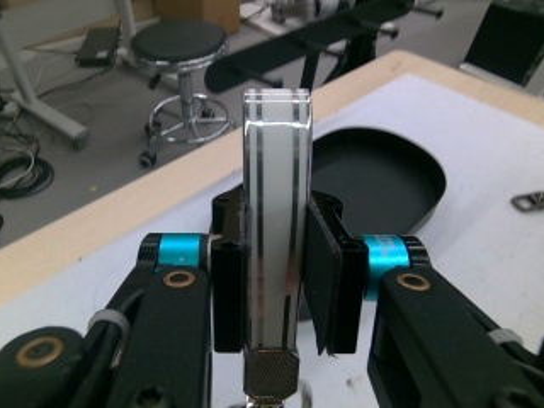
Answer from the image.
Compared with the surface at column 521, row 279, the surface at column 458, row 196 is farther from the lens by 0.077 meters.
The vector from the surface at column 357, row 150 to the surface at column 458, row 196 has a length of 0.129 meters.
Measured from the camera, the farther of the surface at column 24, row 150 and the surface at column 357, row 150 is the surface at column 24, row 150.
The distance between the lens and the surface at column 434, row 175 is 0.444 meters.
For the surface at column 293, row 267 versus the surface at column 339, row 158, the deeper object is the surface at column 339, row 158.
